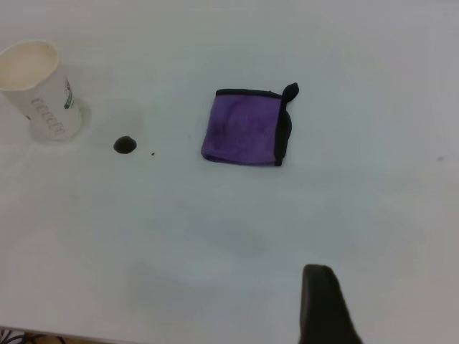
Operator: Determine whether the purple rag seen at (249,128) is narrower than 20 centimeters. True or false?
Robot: true
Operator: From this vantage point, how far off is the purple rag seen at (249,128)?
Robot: 59.3 centimeters
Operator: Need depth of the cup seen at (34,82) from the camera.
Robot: 54.2 centimeters
